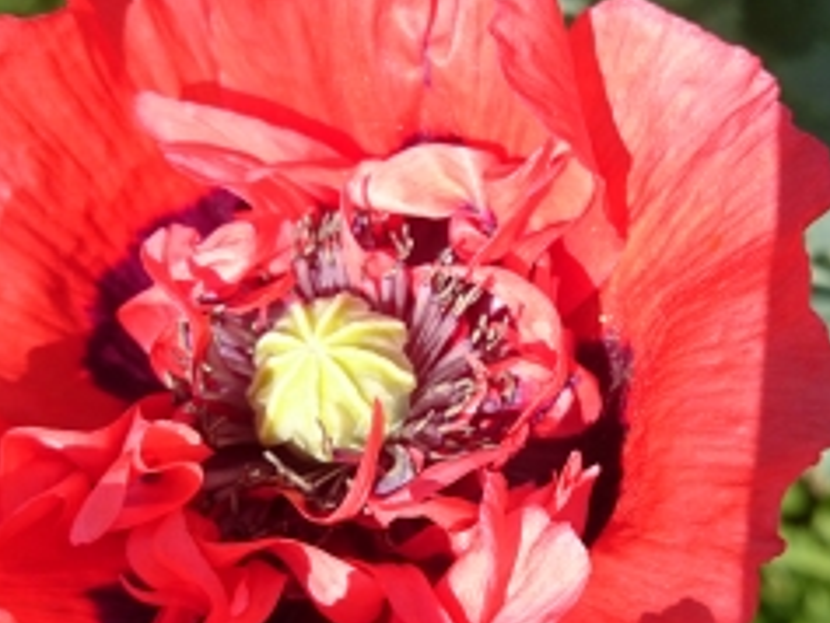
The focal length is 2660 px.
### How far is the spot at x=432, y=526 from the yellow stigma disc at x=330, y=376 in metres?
Approx. 0.018 meters

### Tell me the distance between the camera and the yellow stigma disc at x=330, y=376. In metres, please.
Approx. 0.256 meters

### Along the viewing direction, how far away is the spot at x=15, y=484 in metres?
Approx. 0.240 meters

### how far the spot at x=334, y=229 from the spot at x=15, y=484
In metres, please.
Approx. 0.043 meters

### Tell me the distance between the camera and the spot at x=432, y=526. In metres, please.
Approx. 0.251 meters

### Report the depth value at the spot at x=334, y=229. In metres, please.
Approx. 0.263 meters

